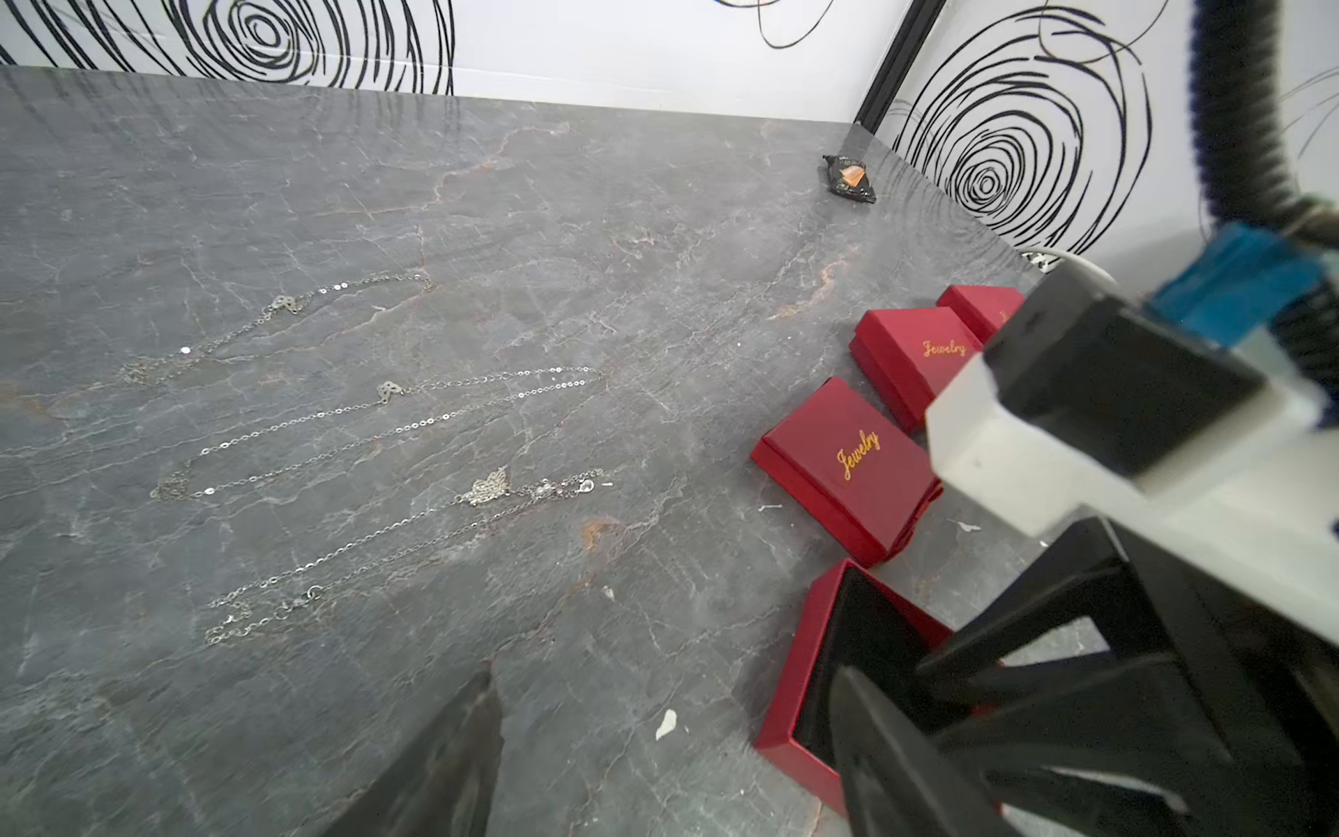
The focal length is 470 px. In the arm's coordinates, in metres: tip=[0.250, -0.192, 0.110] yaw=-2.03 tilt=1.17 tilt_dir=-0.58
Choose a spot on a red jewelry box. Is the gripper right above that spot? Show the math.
Red jewelry box: at (983, 306)
Going straight down, the gripper lands at: (585, 753)
Error right in the picture ≈ 0.293 m
Error up in the picture ≈ 0.294 m
Picture right, in the arm's axes = (cos(yaw), sin(yaw)) = (cos(-2.03), sin(-2.03)) = (-0.443, -0.896)
Picture up, in the arm's axes = (-sin(yaw), cos(yaw)) = (0.896, -0.443)
Move = error right × picture right + error up × picture up = 0.293 × (-0.443, -0.896) + 0.294 × (0.896, -0.443) = (0.134, -0.393) m
Goal = tip + move = (0.250, -0.192) + (0.134, -0.393) = (0.384, -0.585) m
Length of the move = √(0.134² + (-0.393)²) = 0.415 m
Lined up (within 0.02 m)? 0.415 ≥ 0.02, so no
